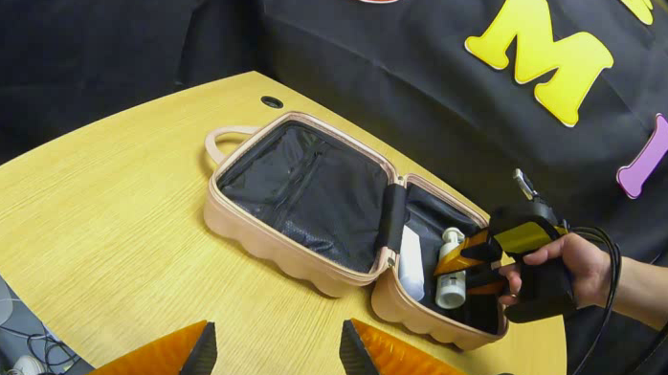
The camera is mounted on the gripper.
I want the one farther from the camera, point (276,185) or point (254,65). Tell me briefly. It would be point (254,65).
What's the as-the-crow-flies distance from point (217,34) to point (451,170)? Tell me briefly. Roughly 74 centimeters in a straight line.
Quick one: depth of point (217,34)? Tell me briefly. I'd estimate 69 centimeters.
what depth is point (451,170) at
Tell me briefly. About 75 centimeters.
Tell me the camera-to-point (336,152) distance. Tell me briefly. Looks like 50 centimeters.
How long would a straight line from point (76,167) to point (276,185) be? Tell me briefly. About 25 centimeters.
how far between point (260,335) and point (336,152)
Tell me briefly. Best guess: 34 centimeters.
